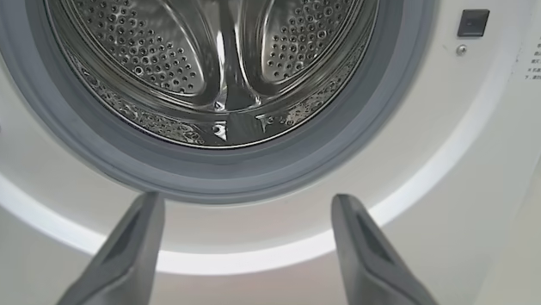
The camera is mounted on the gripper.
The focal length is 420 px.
What depth does the camera see pixel [371, 283] at?
A: 70mm
B: 175mm
C: 44mm
D: 111mm
Answer: A
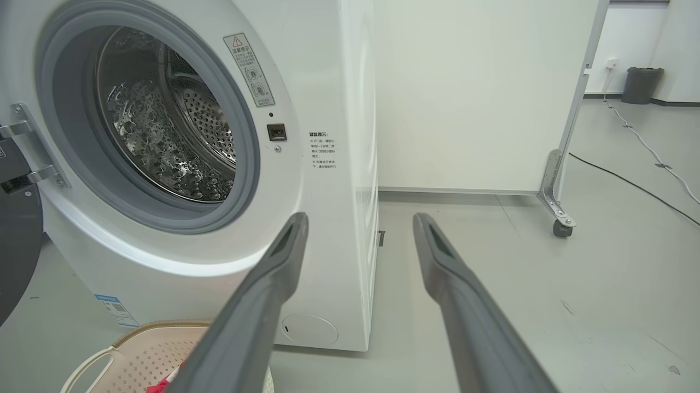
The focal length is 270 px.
What depth does the camera see pixel [154, 376] at?
A: 1655mm
B: 879mm
C: 467mm
Answer: C
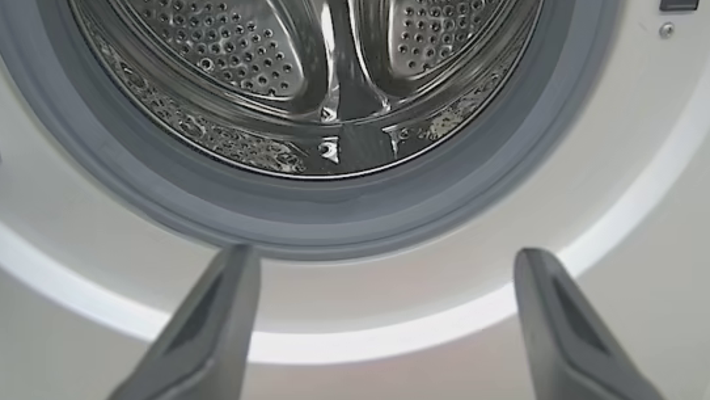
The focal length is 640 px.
What depth does the camera see pixel [685, 354] at?
A: 244mm
B: 460mm
C: 69mm
D: 130mm
Answer: B
